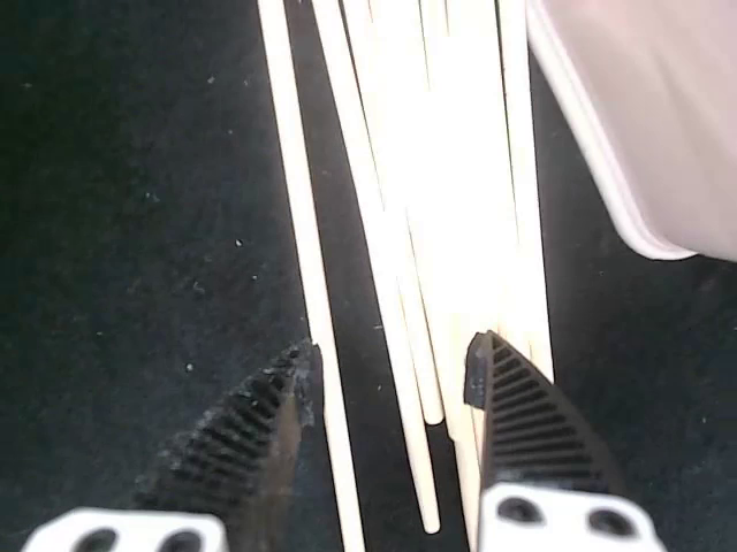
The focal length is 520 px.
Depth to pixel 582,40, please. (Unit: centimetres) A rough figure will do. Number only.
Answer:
12
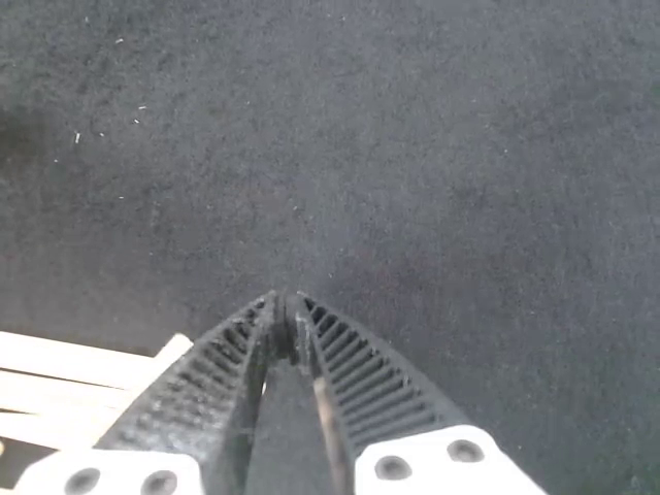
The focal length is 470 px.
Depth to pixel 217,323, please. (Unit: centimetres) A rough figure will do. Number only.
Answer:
16
